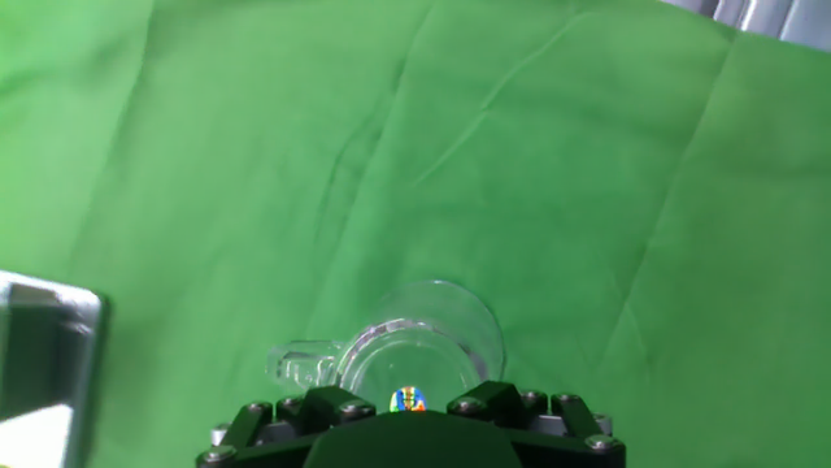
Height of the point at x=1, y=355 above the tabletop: 6 centimetres.
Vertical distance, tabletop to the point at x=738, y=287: 0 centimetres.
